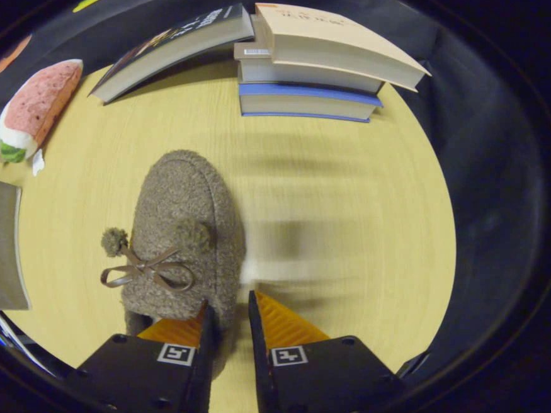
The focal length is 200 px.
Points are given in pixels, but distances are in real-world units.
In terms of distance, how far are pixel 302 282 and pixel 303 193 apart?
0.287 feet

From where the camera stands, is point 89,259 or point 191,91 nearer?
point 89,259

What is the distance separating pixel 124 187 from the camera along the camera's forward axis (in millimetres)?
167

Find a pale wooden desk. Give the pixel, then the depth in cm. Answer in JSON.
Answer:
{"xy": [339, 197], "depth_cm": 18.3}

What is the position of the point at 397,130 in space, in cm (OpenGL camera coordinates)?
(17.8, 11.9, -22.8)

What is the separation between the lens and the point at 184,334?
0.242 ft

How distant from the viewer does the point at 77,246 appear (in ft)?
0.459

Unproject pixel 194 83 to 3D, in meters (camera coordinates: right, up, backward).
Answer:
(-0.104, 0.200, -0.217)

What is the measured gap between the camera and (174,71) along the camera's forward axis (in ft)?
0.735

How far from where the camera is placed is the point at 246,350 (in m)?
0.131

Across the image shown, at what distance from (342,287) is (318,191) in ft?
0.329

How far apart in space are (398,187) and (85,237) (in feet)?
1.158

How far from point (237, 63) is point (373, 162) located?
25.6cm

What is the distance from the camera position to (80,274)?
0.131 meters

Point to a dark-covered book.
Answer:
(169, 49)

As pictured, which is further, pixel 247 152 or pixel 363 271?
pixel 247 152

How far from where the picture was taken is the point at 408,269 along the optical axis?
167 mm

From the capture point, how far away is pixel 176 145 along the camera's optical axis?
18.6cm

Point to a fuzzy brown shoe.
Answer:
(184, 241)

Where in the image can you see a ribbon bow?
[148, 268]

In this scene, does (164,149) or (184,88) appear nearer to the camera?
(164,149)

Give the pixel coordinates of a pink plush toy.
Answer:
(30, 109)
